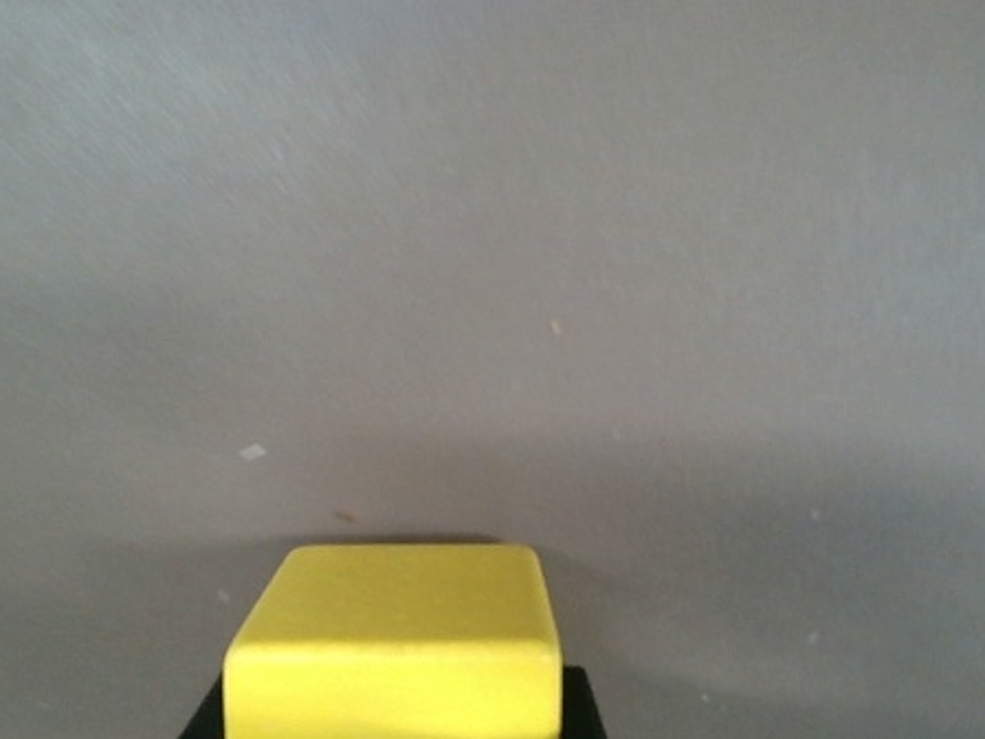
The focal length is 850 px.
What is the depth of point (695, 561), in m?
0.177
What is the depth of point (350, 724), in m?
0.126
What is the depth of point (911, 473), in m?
0.174
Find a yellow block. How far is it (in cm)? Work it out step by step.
Pixel: (390, 674)
Opposite edges: (227, 736), (557, 736)
Size in the image = 557 - 227 = 330 px
True size ≈ 4.9 cm
Distance from the camera = focal length × true size / size in the image = 850 × 4.9 / 330 = 12.6 cm
